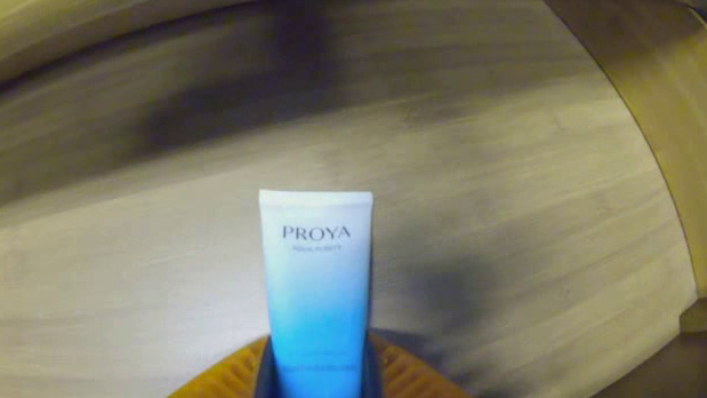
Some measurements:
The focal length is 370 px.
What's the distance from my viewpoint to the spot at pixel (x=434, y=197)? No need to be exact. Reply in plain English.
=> I'd estimate 18 cm.
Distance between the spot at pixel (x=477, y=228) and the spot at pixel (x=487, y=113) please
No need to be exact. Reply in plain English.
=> My estimate is 8 cm.
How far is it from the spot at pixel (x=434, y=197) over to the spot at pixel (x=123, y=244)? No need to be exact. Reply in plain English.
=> Somewhere around 15 cm.
